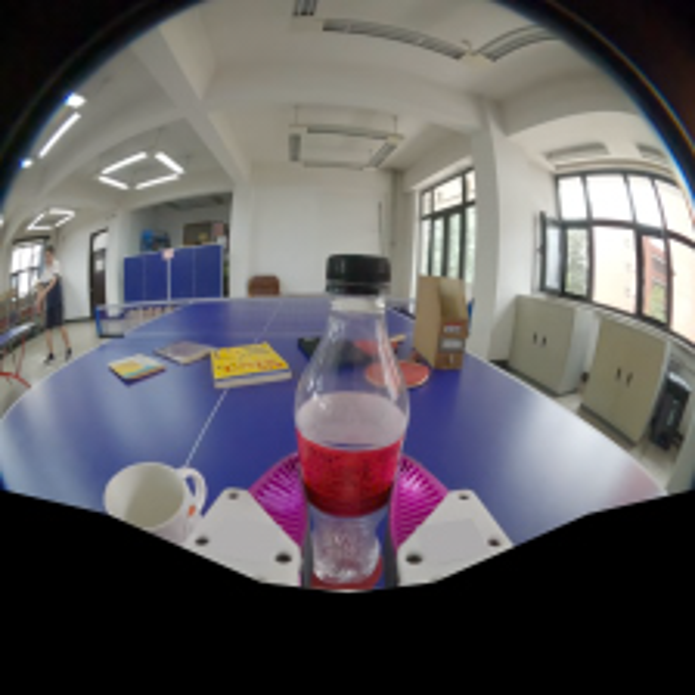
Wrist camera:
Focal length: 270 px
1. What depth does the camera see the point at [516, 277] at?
2.709 metres
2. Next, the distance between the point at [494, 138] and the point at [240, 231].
5.297 metres
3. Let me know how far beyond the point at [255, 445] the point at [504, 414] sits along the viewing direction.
0.098 metres
